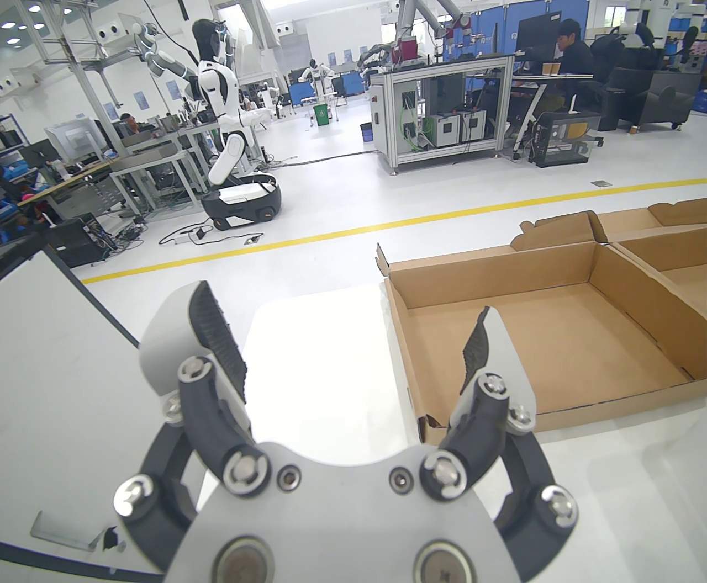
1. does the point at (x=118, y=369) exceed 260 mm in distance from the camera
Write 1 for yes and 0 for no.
1
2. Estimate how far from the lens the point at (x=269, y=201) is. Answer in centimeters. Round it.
241 cm
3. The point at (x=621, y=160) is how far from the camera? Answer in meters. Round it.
2.25 m
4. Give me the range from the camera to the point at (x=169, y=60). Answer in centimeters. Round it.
242 cm
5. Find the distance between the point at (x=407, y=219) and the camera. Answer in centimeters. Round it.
207 cm
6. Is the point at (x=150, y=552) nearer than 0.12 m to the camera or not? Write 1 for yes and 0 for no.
1
